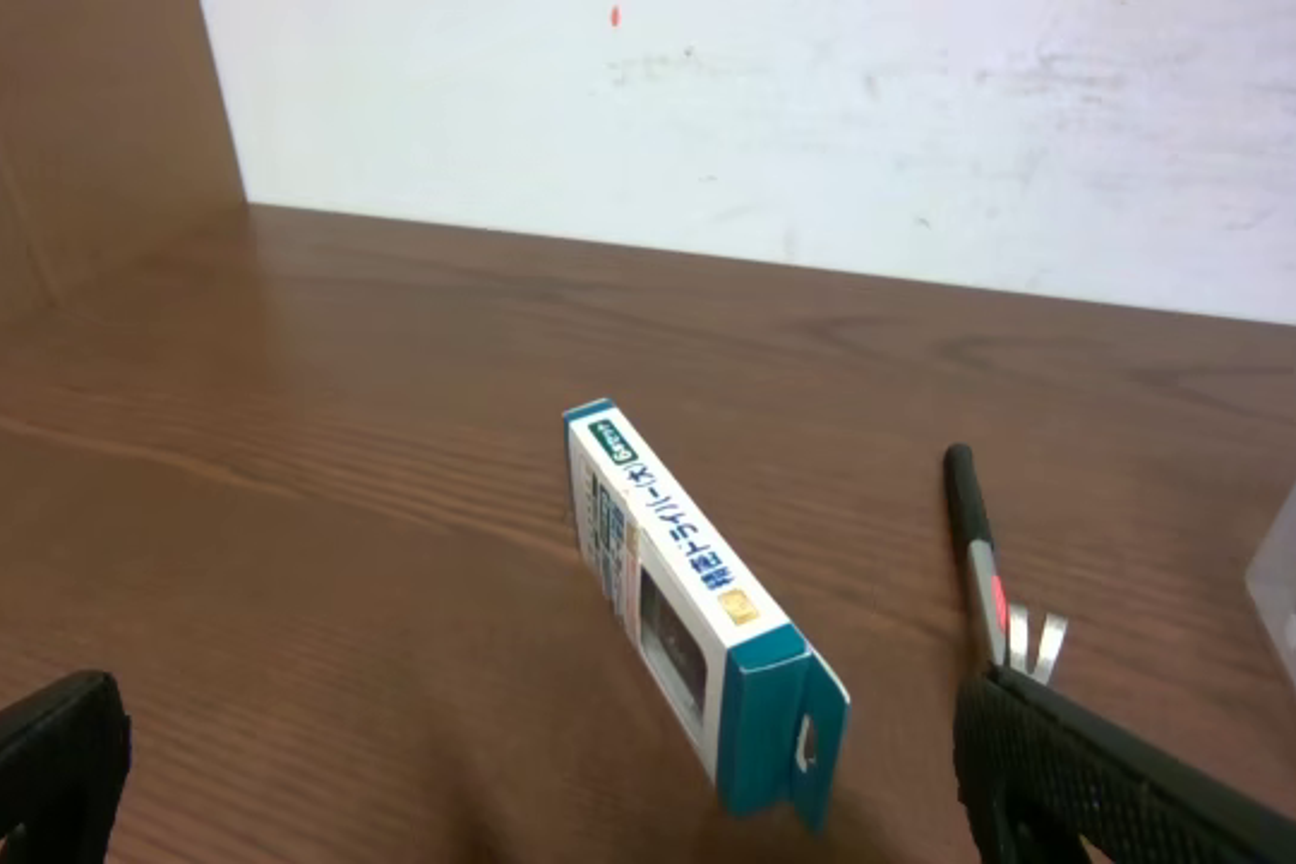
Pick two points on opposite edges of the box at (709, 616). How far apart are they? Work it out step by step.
Real size ≈ 15.8 cm
Endpoints: (588, 403), (822, 814)
Size in the image = √((822 − 588)² + (814 − 403)²) = 473 px
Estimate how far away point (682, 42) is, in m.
0.535
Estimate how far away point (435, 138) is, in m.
0.635
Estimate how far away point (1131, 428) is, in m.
0.421
